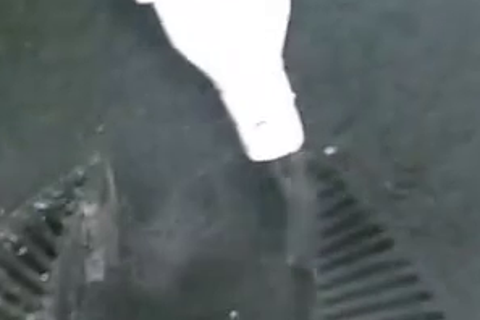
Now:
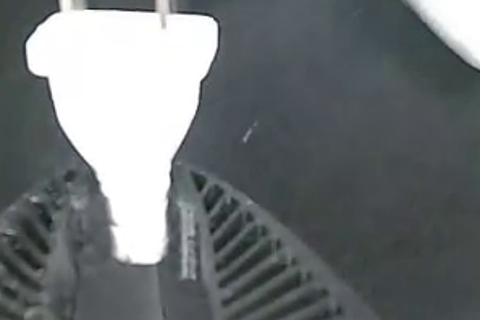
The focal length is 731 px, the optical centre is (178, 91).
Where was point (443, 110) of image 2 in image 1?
out of view
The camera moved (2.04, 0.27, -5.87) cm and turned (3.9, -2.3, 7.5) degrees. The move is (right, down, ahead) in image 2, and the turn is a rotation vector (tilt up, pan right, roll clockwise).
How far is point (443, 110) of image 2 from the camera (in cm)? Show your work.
Same point in image 1: out of view, so can't triangulate
Depth ≈ 20.2 cm
